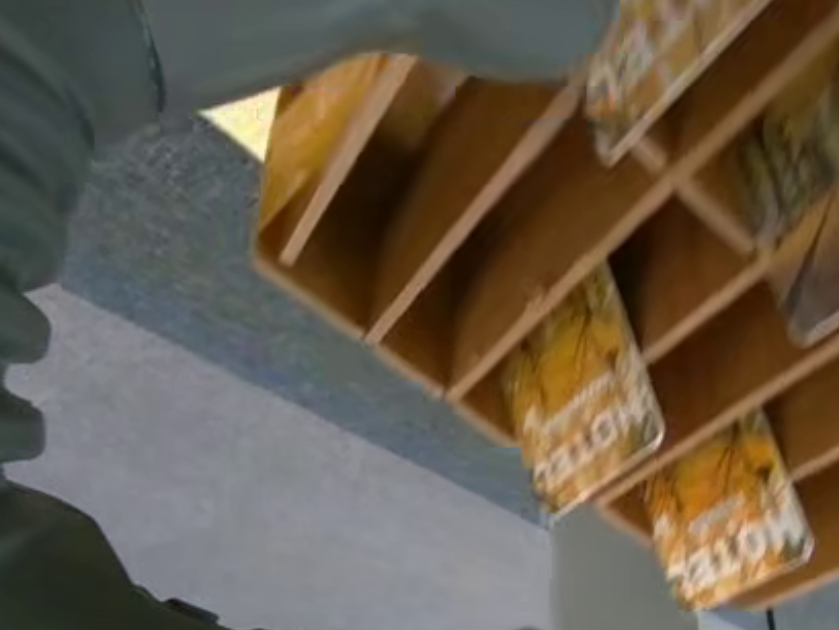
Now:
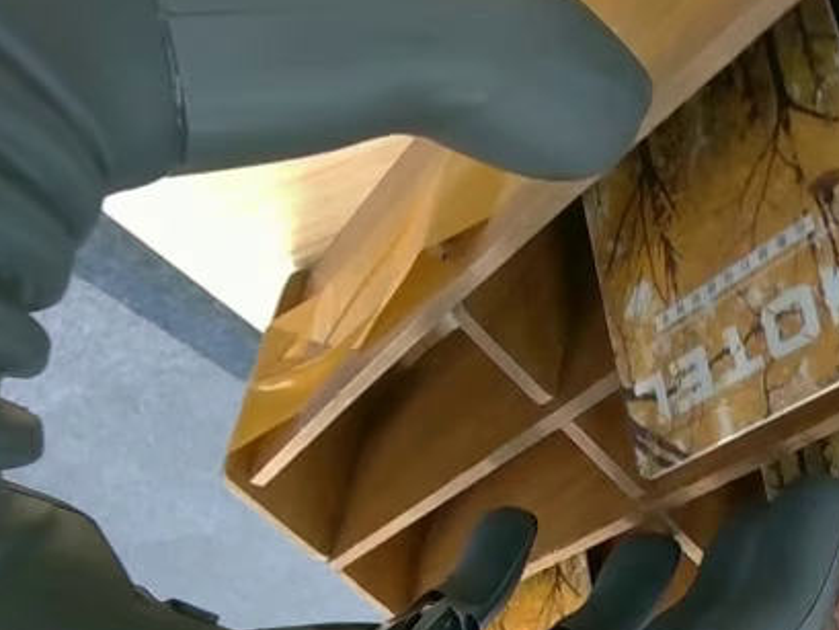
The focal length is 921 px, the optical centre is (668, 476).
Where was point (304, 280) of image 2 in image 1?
[297, 80]
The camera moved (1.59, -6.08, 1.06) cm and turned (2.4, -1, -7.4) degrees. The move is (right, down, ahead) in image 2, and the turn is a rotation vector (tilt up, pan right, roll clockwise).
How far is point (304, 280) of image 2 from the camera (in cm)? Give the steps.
Match in image 1: (297, 80)
Lens distortion: small
Corrected for the turn = (297, 80) rotated by (-2.4, 1, 7.4) degrees = (372, 85)
Shift in y = 85 - 280 = -195 px
Pixels from centre = 85 - 476 = -391 px
Depth = (focal length * move down - pixels from centre * move ahead) / shift = (921 * (-6.08) - (-391) * 1.06) / (-195) = (-5599.68 - (-414.46)) / (-195) = -5185.22 / (-195) = 26.6 cm
